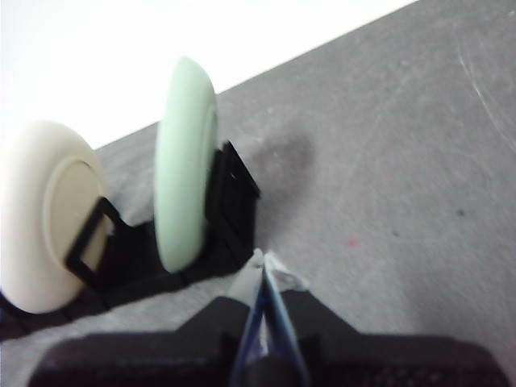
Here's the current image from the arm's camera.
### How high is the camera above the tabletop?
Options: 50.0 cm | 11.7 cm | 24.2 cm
24.2 cm

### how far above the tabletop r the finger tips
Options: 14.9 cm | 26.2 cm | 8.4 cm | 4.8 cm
14.9 cm

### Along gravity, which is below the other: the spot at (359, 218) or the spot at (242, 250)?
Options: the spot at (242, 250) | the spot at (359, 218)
the spot at (359, 218)

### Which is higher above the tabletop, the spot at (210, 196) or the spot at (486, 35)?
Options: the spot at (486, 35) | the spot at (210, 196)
the spot at (210, 196)

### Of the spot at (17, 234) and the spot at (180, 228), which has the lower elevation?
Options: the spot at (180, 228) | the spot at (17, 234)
the spot at (180, 228)

